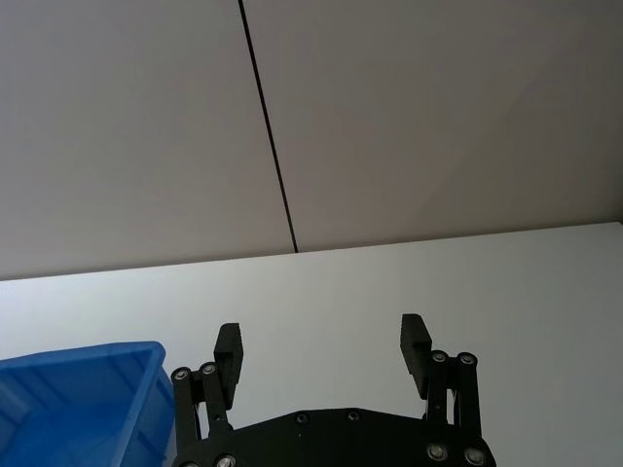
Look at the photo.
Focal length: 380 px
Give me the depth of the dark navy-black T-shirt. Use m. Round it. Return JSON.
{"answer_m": null}
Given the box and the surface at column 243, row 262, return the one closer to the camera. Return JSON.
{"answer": "box"}
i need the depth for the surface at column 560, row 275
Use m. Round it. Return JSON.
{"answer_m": 0.45}
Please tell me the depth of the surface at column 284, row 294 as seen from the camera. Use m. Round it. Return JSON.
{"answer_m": 0.48}
